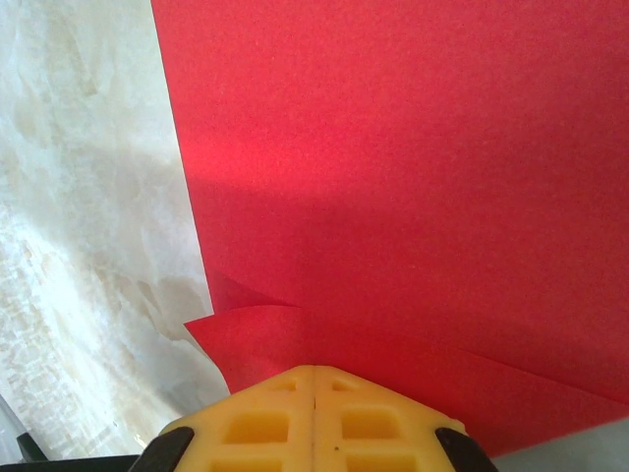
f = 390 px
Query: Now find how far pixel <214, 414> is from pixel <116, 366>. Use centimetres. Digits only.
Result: 13.6
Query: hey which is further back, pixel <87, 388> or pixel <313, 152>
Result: pixel <87, 388>
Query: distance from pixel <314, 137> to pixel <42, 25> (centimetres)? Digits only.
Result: 11.8
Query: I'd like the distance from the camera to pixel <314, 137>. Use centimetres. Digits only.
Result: 7.3
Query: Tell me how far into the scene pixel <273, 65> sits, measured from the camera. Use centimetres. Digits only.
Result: 7.5
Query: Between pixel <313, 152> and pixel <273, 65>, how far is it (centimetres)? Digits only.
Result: 1.9
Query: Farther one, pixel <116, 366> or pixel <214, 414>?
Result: pixel <116, 366>
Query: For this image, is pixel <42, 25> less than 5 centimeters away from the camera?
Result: No.
